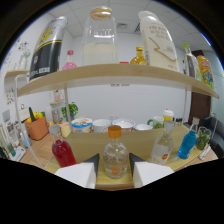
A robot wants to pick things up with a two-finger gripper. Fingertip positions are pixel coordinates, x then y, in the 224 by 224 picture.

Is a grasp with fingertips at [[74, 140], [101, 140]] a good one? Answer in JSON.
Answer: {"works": false, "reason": "misses"}

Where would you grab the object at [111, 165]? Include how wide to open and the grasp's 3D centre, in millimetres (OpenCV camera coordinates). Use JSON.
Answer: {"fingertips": [[97, 148], [132, 148]], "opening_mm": 47, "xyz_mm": [4, 50, 112]}

